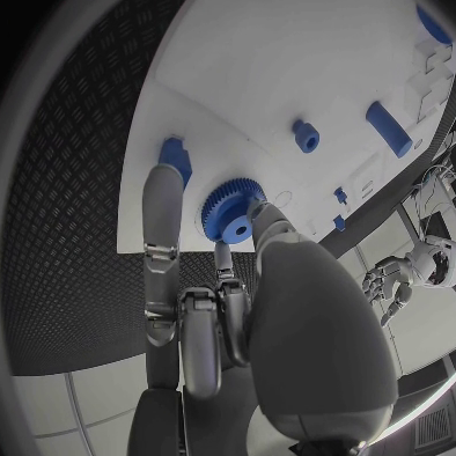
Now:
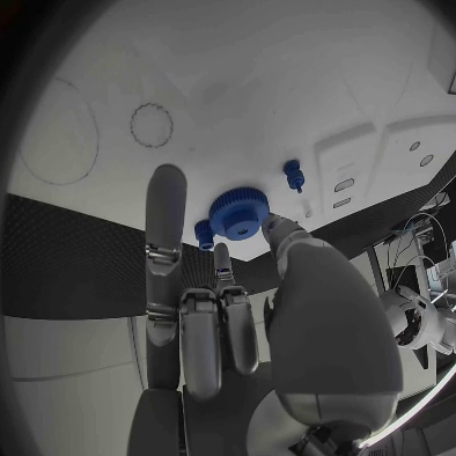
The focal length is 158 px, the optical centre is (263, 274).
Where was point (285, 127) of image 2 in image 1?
[335, 178]
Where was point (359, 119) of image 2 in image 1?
[369, 155]
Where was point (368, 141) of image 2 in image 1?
[376, 160]
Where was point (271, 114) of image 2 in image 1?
[329, 177]
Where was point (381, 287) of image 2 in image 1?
[416, 238]
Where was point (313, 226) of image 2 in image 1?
[350, 213]
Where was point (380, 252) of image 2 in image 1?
[409, 207]
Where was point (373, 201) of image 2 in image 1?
[388, 181]
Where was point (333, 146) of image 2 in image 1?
[358, 173]
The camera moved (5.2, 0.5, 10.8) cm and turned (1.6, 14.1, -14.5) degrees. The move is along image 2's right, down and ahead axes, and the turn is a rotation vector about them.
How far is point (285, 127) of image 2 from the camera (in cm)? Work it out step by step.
Match in image 1: (335, 178)
Lens distortion: too large to triangulate
Estimated depth ≈ 8.4 cm
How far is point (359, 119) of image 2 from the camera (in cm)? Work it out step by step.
Match in image 1: (369, 155)
Lens distortion: too large to triangulate
Estimated depth ≈ 8.1 cm
